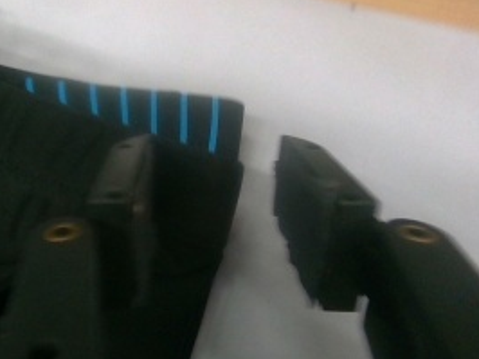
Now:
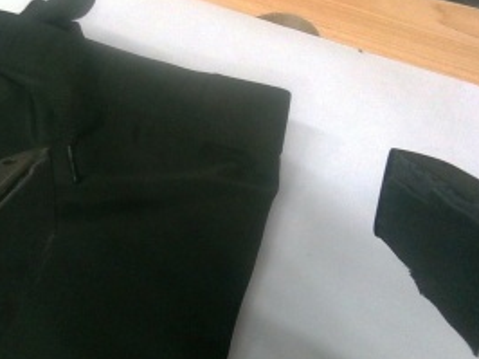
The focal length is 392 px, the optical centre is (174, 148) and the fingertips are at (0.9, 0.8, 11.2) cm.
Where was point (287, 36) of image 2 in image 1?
[257, 3]
